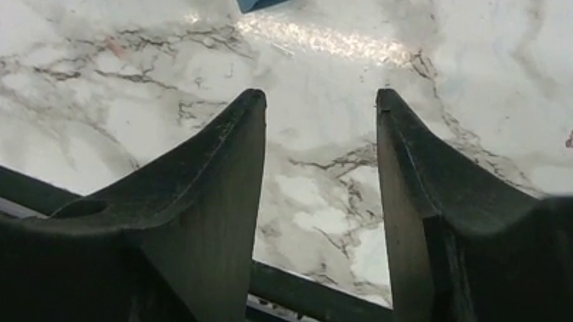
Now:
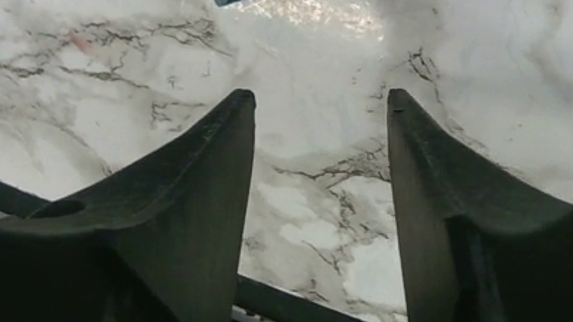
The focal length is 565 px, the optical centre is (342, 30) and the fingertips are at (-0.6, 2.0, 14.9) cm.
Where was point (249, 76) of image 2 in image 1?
[268, 76]
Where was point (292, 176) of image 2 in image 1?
[306, 167]
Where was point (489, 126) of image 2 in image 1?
[480, 119]
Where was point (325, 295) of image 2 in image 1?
[334, 278]
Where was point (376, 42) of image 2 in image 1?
[381, 44]
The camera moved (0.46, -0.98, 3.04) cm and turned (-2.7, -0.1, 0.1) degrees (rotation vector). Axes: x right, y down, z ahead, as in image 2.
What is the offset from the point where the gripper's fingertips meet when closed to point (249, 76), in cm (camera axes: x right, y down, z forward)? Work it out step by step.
In image 1: (268, 76)
Lens distortion: small
With the camera's turn undone = (268, 76) rotated by (2.7, 0.1, -0.1) degrees = (269, 49)
Parallax in y = 49 - 76 = -27 px
Pixels from centre = 49 - 30 = 19 px
Depth = (focal length · move down - pixels from centre · move ahead) / parallax = (565 · (-0.98) - 19 · 3.04) / (-27) = (-553.7 - 57.76) / (-27) = -611.46 / (-27) = 22.6 cm
Right of the camera = (x - centre x) · depth / focal length = (249 - 342) · 22.6 / 565 = -3.7 cm
Down from the camera = (y - centre y) · depth / focal length = (76 - 30) · 22.6 / 565 = 1.8 cm
From the fingertips = (right, down, depth) - fingertips = (-3.7, 1.8, 22.6) - (-0.6, 2.0, 14.9) = (-3.1, -0.2, 7.7) cm
If I closed now, would that point be between the fingertips? no
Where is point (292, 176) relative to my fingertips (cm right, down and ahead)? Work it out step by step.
In image 1: (306, 167)
Lens distortion: small
With the camera's turn undone = (306, 167) rotated by (2.7, 0.1, -0.1) degrees = (308, 139)
Parallax in y = 139 - 176 = -37 px
Pixels from centre = 139 - 30 = 109 px
Depth = (focal length · move down - pixels from centre · move ahead) / parallax = (565 · (-0.98) - 109 · 3.04) / (-37) = (-553.7 - 331.36) / (-37) = -885.06 / (-37) = 23.9 cm
Right of the camera = (x - centre x) · depth / focal length = (292 - 342) · 23.9 / 565 = -2.1 cm
Down from the camera = (y - centre y) · depth / focal length = (176 - 30) · 23.9 / 565 = 6.2 cm
From the fingertips = (right, down, depth) - fingertips = (-2.1, 6.2, 23.9) - (-0.6, 2.0, 14.9) = (-1.5, 4.2, 9.0) cm
If I closed now, would that point be between the fingertips? no
